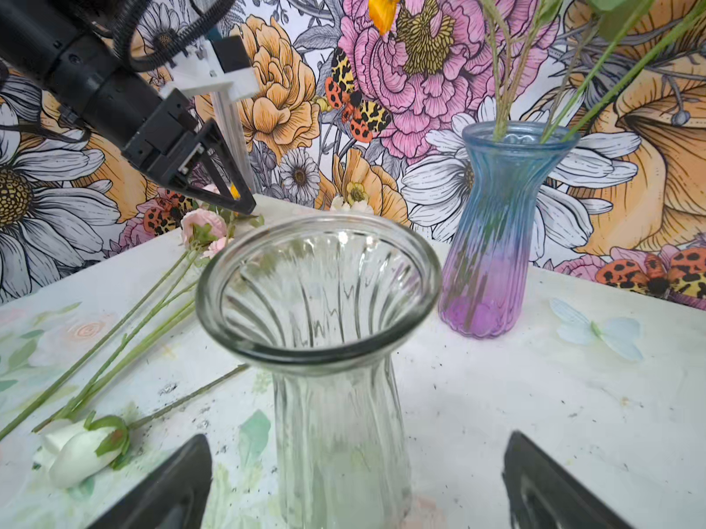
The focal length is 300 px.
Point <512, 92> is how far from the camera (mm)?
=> 296
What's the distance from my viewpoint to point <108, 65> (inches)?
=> 9.2
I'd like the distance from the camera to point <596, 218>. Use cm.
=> 44.1
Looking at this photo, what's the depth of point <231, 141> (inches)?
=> 30.6
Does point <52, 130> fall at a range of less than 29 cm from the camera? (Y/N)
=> N
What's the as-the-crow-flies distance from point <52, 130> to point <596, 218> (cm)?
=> 88.5
